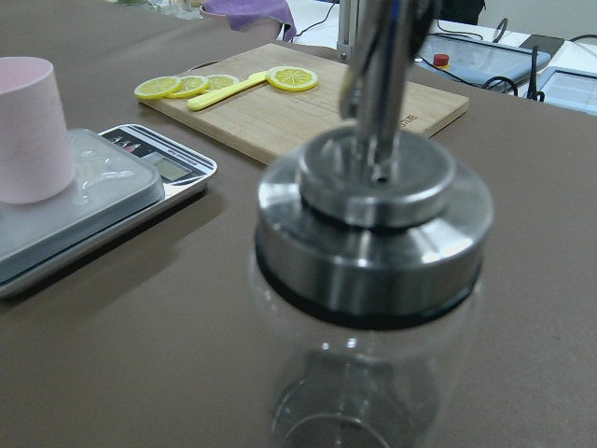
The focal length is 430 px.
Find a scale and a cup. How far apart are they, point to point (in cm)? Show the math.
Scale: pixel (125, 182), depth ~ 33.1 cm
Cup: pixel (35, 153), depth ~ 28.4 cm
Difference across the image ~ 4.3 cm
Depth difference = 33.1 - 28.4 = 4.7 cm
Distance = sqrt(difference across the image**2 + depth difference**2) = sqrt(4.3**2 + 4.7**2) = 6.4 cm
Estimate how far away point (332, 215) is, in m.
0.096
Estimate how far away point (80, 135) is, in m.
0.395
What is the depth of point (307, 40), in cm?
107.6
